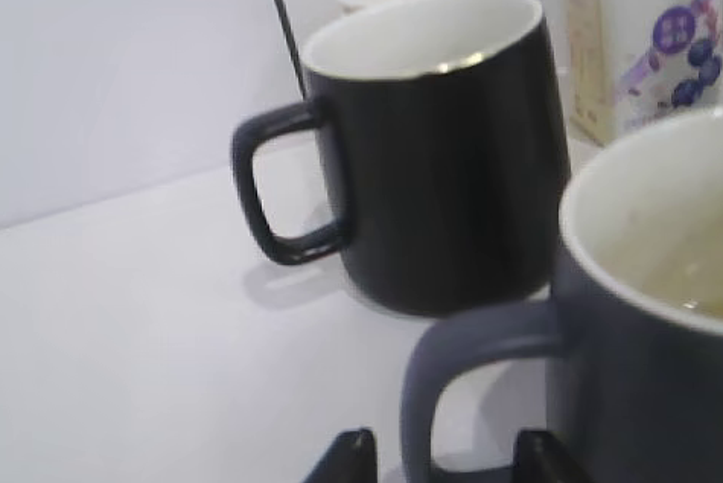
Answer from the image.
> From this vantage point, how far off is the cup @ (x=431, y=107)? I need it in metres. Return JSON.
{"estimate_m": 0.22}
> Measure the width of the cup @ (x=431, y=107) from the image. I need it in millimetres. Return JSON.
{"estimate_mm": 109}
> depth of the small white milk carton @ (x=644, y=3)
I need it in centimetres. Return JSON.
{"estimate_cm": 30}
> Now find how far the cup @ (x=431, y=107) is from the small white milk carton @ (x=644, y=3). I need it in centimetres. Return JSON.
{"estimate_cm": 13}
